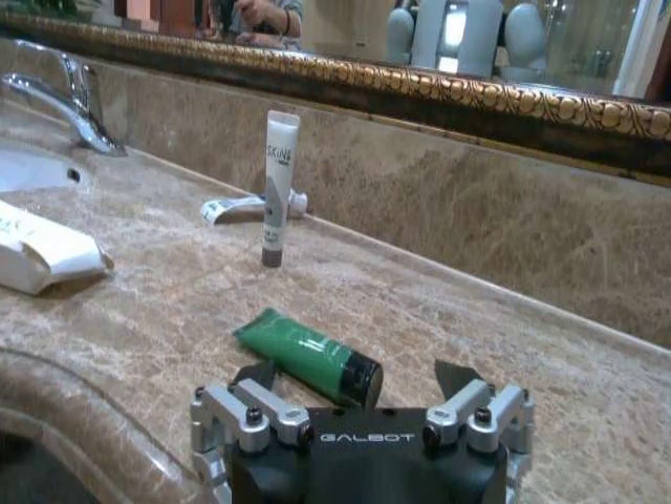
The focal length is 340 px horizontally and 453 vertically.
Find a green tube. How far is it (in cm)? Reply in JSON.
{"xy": [303, 356], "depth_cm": 20.8}
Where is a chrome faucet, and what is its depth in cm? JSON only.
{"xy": [74, 100], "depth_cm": 63.3}
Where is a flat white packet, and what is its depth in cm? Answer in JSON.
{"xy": [43, 253], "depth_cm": 22.6}
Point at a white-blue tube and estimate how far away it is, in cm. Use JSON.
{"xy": [250, 206], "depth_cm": 46.2}
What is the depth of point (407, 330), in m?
0.298
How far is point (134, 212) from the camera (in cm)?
42.0
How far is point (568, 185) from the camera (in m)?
0.379
